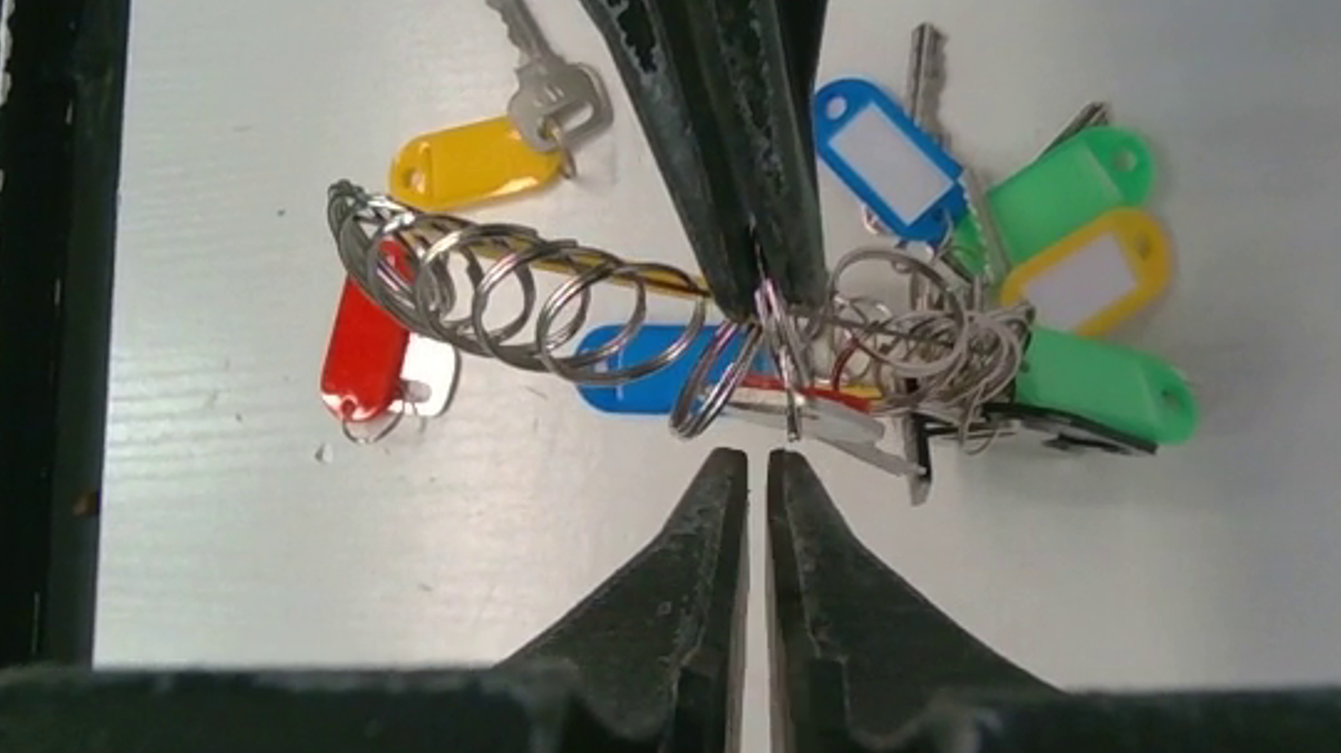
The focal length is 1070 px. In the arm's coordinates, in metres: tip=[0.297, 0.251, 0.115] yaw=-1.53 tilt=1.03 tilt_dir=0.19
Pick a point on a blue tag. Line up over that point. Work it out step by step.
Blue tag: at (885, 157)
Where the gripper would land: (865, 476)
Gap right in the image ~ 0.006 m
Gap up in the image ~ 0.076 m
Image right, in the arm's axes = (cos(yaw), sin(yaw)) = (cos(-1.53), sin(-1.53)) = (0.041, -0.999)
Image up, in the arm's axes = (-sin(yaw), cos(yaw)) = (0.999, 0.041)
Move = gap right * image right + gap up * image up = 0.006 * (0.041, -0.999) + 0.076 * (0.999, 0.041) = (0.076, -0.003) m
New position = tip + move = (0.297, 0.251) + (0.076, -0.003) = (0.373, 0.248) m
Distance to move = sqrt(0.076**2 + (-0.003)**2) = 0.076 m
Lined up already (within 0.02 m)? 0.076 >= 0.02, so no
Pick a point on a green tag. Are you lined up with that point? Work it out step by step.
Green tag: at (1096, 381)
Where the gripper would land: (865, 476)
Gap right in the image ~ 0.051 m
Gap up in the image ~ 0.019 m
Image right, in the arm's axes = (cos(yaw), sin(yaw)) = (cos(-1.53), sin(-1.53)) = (0.041, -0.999)
Image up, in the arm's axes = (-sin(yaw), cos(yaw)) = (0.999, 0.041)
Move = gap right * image right + gap up * image up = 0.051 * (0.041, -0.999) + 0.019 * (0.999, 0.041) = (0.021, -0.050) m
New position = tip + move = (0.297, 0.251) + (0.021, -0.050) = (0.318, 0.201) m
Distance to move = sqrt(0.021**2 + (-0.050)**2) = 0.054 m
Lined up (within 0.02 m)? 0.054 >= 0.02, so no
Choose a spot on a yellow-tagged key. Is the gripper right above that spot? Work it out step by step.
Yellow-tagged key: at (1096, 274)
Where the gripper would land: (865, 476)
Gap right in the image ~ 0.054 m
Gap up in the image ~ 0.045 m
Image right, in the arm's axes = (cos(yaw), sin(yaw)) = (cos(-1.53), sin(-1.53)) = (0.041, -0.999)
Image up, in the arm's axes = (-sin(yaw), cos(yaw)) = (0.999, 0.041)
Move = gap right * image right + gap up * image up = 0.054 * (0.041, -0.999) + 0.045 * (0.999, 0.041) = (0.047, -0.052) m
New position = tip + move = (0.297, 0.251) + (0.047, -0.052) = (0.344, 0.199) m
Distance to move = sqrt(0.047**2 + (-0.052)**2) = 0.070 m
Lined up (within 0.02 m)? 0.070 >= 0.02, so no
